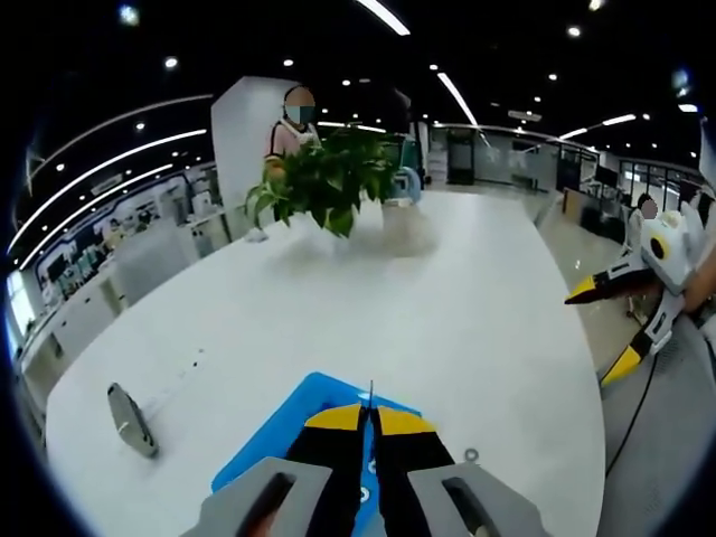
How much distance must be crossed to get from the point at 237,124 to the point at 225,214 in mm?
1311

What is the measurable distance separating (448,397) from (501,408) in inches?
2.66

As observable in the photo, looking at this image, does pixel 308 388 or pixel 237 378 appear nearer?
pixel 308 388

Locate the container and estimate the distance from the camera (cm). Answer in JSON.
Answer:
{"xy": [292, 416], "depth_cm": 20.2}

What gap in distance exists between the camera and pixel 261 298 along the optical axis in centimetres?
46.6

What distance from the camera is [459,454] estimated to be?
0.601ft

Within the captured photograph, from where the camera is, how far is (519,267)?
0.485 meters

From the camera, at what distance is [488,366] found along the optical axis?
0.274 meters

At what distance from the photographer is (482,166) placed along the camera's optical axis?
15.540 feet

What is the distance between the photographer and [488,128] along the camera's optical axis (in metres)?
4.183

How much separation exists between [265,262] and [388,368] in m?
0.507

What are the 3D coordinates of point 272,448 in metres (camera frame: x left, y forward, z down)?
(0.096, 0.178, 0.152)

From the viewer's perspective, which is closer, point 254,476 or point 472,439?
point 254,476

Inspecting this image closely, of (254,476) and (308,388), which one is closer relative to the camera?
(254,476)

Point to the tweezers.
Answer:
[370, 393]

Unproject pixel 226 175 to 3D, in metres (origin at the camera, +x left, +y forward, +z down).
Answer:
(2.083, 2.635, -1.681)

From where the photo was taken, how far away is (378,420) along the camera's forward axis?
93 millimetres

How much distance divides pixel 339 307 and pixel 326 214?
0.749ft

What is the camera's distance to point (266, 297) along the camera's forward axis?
1.544ft
